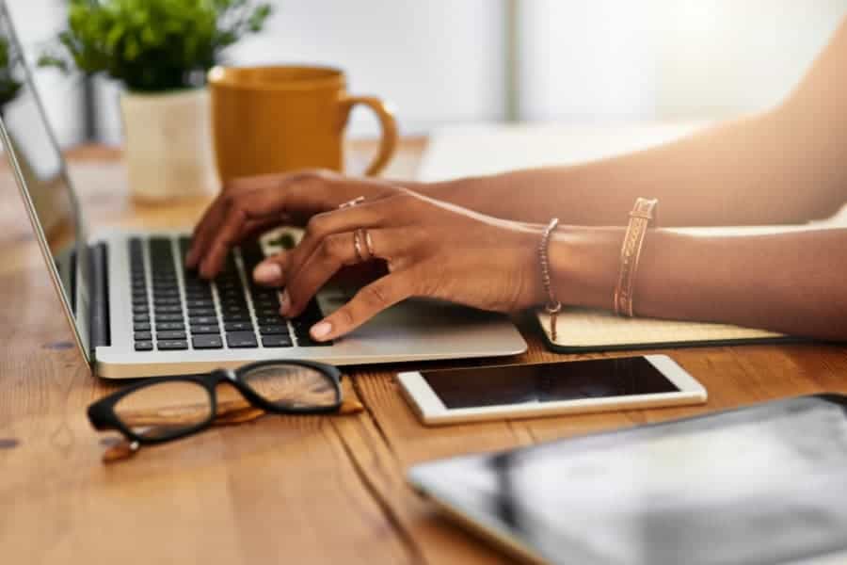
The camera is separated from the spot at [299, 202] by 103 centimetres.
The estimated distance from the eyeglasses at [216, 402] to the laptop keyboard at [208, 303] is 16 centimetres.
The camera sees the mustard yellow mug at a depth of 115 centimetres.
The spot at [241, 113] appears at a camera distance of 115 centimetres.
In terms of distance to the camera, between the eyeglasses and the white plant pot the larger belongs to the white plant pot.
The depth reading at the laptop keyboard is 94 centimetres.
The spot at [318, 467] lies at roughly 77 centimetres from the camera.
